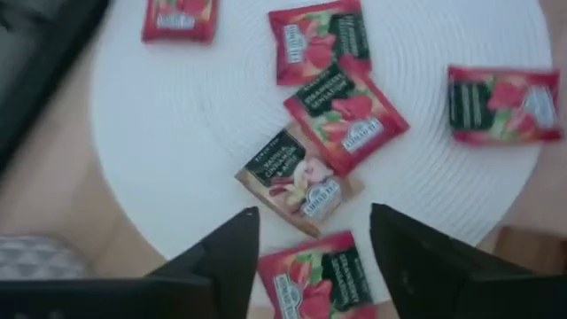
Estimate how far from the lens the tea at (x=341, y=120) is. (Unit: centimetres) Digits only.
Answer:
22
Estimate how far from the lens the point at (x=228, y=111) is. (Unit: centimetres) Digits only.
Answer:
23
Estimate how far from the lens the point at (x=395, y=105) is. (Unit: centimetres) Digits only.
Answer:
22
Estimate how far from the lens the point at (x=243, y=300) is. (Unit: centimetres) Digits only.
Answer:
8
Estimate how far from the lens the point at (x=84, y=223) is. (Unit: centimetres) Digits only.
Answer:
23
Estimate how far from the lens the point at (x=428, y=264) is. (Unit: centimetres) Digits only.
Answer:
7
